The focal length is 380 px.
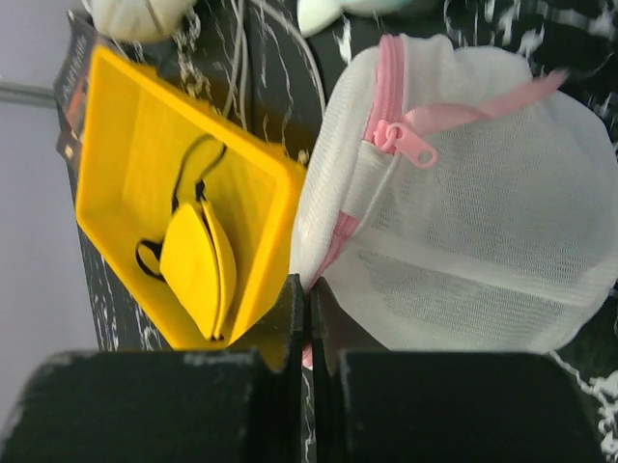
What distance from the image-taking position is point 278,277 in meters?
0.309

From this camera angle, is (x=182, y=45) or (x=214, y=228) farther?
(x=182, y=45)

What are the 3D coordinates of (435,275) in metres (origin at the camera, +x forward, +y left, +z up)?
(0.163, -0.053, -0.017)

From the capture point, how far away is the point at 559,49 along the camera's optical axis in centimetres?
20.8

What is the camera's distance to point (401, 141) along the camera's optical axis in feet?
0.415

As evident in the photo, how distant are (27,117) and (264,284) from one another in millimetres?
786

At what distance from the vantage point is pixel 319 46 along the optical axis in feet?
1.053

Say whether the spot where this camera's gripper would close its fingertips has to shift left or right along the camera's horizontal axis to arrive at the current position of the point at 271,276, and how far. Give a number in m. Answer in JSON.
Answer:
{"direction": "left", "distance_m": 0.031}

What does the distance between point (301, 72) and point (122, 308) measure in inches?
20.79

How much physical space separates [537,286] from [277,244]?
0.176 meters

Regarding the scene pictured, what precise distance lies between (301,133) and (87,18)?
0.535 m

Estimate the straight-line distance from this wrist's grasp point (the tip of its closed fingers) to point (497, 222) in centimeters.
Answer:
9.2

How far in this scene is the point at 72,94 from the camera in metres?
0.613

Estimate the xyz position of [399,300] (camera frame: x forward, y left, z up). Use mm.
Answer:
(161, -37, -28)

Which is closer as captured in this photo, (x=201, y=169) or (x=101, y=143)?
(x=201, y=169)

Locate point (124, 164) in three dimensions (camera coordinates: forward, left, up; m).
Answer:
(0.544, 0.273, 0.103)

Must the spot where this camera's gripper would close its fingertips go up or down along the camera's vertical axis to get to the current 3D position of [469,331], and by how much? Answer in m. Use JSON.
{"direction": "down", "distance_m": 0.022}

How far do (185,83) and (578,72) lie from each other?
409 millimetres

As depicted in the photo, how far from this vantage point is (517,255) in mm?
172

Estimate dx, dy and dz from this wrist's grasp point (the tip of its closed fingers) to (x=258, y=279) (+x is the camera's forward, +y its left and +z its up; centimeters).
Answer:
(15.4, 4.2, -1.6)

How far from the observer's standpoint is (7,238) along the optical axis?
0.713m

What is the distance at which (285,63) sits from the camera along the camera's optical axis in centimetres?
34.9

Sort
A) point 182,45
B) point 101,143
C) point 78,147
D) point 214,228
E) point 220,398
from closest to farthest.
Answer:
point 220,398 → point 214,228 → point 182,45 → point 101,143 → point 78,147

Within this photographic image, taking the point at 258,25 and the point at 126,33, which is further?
the point at 126,33

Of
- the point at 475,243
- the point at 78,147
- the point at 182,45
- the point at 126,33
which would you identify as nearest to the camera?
the point at 475,243

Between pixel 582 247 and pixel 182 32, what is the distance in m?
0.475

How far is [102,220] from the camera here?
21.54 inches
